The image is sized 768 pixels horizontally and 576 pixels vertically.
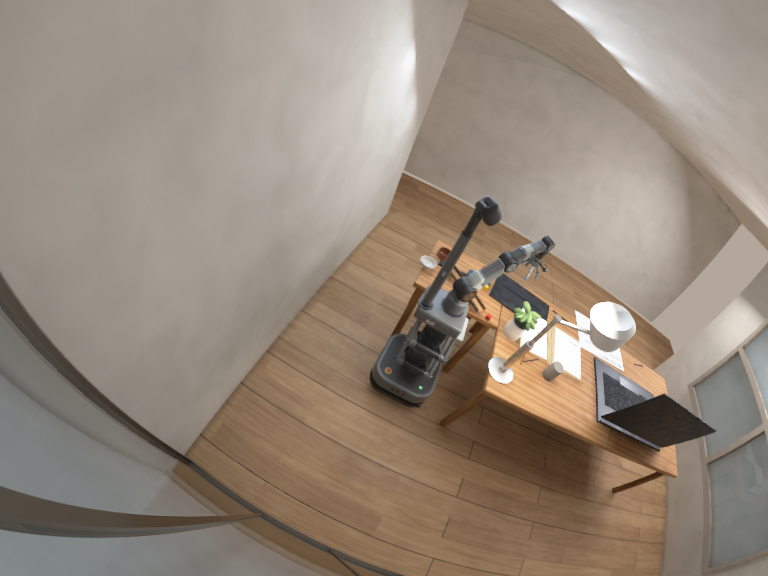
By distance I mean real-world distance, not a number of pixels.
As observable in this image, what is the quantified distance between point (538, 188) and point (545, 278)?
1.395m

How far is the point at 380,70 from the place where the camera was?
57.58 inches

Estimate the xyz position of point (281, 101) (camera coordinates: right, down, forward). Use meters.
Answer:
(-0.377, -0.685, 0.941)

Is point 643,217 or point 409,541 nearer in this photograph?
point 409,541

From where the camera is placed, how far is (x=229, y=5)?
0.477 meters

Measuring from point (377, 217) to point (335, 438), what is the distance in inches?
94.36

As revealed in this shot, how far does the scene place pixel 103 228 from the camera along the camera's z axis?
53.2cm

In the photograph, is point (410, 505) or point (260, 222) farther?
point (410, 505)

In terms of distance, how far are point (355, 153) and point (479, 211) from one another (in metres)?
1.042

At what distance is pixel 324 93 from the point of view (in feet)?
3.775

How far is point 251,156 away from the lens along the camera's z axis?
0.978m

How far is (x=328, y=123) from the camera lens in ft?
4.400

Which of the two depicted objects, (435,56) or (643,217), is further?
(643,217)

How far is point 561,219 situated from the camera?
423.2cm

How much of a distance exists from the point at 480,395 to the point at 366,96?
6.176ft

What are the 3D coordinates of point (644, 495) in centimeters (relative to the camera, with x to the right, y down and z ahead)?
(289.5, 230.6, 195.3)

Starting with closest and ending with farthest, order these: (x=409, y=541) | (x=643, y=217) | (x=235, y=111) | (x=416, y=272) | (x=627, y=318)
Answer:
(x=235, y=111) < (x=627, y=318) < (x=409, y=541) < (x=416, y=272) < (x=643, y=217)

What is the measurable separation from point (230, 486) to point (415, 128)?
3.430 m

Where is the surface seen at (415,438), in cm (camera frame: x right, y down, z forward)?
(22.6, 108.2, 201.8)

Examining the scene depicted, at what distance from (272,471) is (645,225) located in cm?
566.5

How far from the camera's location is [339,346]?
2.362 metres

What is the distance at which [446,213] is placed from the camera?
426.8 cm

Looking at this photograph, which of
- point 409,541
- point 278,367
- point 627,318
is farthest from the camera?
point 278,367
